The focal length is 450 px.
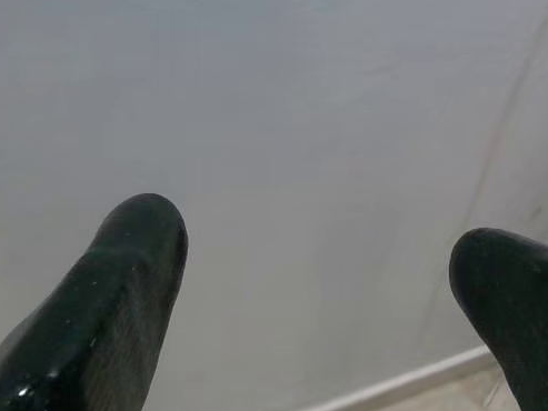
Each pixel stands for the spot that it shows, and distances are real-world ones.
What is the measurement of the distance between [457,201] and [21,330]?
539mm

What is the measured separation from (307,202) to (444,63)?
0.18 metres

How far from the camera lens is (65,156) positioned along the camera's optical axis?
0.32 m

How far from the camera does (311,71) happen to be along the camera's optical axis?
0.35m

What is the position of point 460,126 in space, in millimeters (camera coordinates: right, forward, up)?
(193, 456, 81)

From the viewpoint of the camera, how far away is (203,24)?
0.30 meters

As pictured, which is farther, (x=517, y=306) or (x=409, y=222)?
(x=409, y=222)

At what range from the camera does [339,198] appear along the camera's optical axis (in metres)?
0.45

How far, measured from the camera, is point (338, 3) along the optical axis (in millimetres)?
329

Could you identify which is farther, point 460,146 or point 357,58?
point 460,146

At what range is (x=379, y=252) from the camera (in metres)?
0.54

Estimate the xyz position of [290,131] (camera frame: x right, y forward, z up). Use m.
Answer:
(0.014, 0.382, 0.062)

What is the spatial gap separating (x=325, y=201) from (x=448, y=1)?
0.678 feet

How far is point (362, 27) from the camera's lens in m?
0.35

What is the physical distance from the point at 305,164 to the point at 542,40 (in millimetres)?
265

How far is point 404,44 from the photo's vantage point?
0.37 meters

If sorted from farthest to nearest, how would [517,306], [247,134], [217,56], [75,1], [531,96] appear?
[531,96] → [247,134] → [217,56] → [75,1] → [517,306]

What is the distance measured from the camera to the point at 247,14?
309 mm

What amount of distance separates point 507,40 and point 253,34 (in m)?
0.25

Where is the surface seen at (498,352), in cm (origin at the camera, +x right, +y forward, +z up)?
(4.4, 8.4, -2.9)

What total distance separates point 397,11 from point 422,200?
0.23 metres

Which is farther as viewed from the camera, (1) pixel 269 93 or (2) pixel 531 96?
(2) pixel 531 96

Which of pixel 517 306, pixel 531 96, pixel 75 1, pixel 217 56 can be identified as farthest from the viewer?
pixel 531 96
